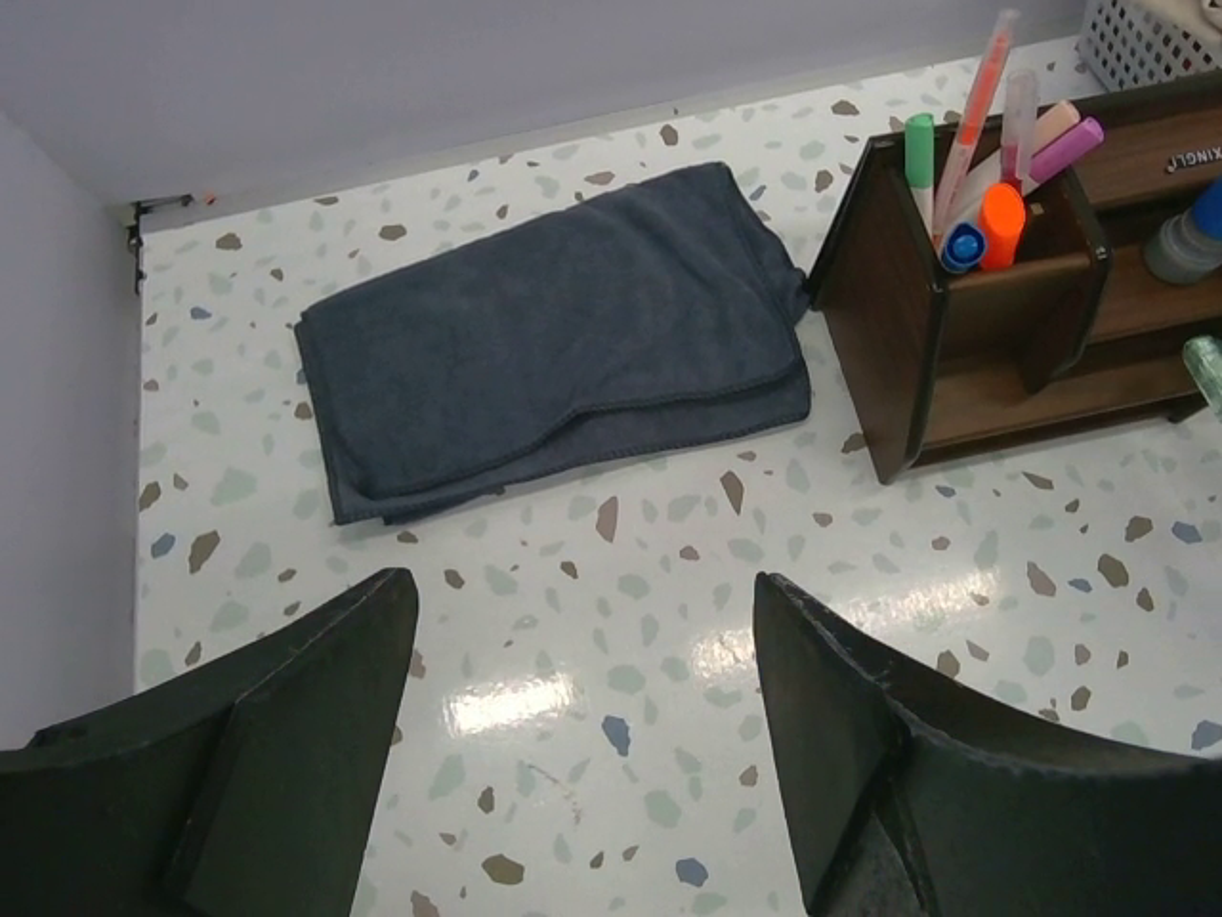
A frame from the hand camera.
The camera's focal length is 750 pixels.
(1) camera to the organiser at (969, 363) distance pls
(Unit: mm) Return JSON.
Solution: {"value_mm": 402}
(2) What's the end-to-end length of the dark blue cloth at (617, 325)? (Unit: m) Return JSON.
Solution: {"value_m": 0.311}
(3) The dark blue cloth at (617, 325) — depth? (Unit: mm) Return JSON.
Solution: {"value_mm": 460}
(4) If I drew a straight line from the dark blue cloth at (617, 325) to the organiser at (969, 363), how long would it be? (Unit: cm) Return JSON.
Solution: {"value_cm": 20.2}
